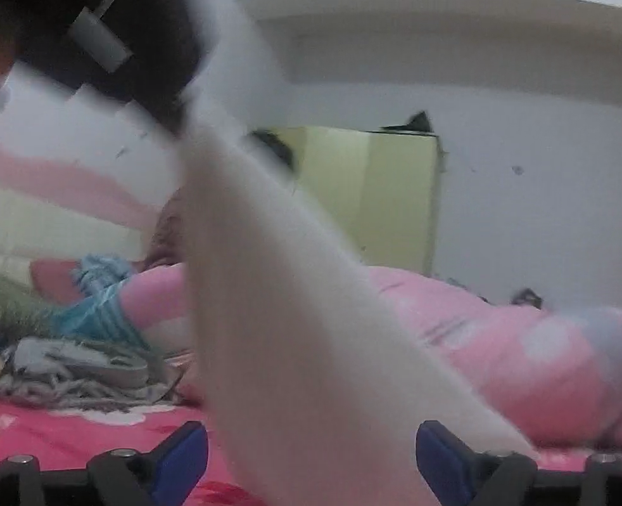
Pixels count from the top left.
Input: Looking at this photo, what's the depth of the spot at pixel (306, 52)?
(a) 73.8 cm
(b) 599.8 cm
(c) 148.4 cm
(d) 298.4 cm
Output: d
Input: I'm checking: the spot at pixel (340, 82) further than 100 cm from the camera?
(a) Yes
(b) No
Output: a
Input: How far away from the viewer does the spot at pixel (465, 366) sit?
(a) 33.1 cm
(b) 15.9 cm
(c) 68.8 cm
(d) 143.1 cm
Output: c
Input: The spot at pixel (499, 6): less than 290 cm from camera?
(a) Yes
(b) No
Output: a
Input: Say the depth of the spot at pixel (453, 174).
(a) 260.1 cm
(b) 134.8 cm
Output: a
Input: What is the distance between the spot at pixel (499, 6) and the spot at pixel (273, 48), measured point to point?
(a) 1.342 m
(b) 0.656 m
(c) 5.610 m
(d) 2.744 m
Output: a
